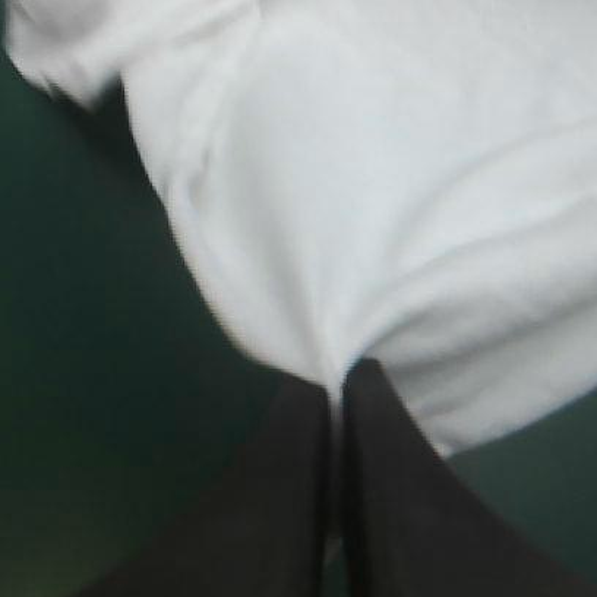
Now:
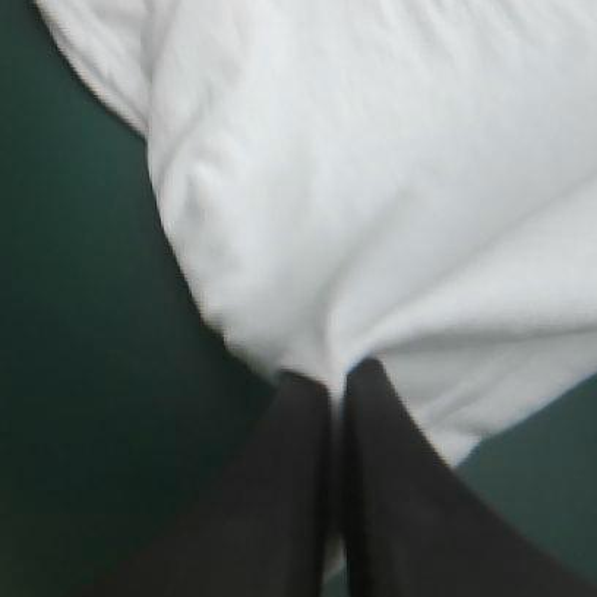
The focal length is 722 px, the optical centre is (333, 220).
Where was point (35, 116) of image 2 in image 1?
out of view
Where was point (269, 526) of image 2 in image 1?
on the gripper
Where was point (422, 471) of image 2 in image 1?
on the gripper
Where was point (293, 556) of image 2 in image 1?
on the gripper
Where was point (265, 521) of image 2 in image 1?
on the gripper
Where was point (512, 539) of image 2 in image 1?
on the gripper
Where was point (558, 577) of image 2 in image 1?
on the gripper
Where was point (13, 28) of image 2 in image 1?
out of view
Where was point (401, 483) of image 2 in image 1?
on the gripper
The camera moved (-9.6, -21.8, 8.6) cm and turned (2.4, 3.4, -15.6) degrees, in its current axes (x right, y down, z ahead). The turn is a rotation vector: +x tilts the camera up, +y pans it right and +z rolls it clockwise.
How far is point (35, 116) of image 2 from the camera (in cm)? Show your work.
Match in image 1: out of view, so can't triangulate
Estimated depth ≈ 36.8 cm
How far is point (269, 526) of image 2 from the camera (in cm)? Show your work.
Match in image 1: it moves with the camera, so can't triangulate
Estimated depth ≈ 7.1 cm
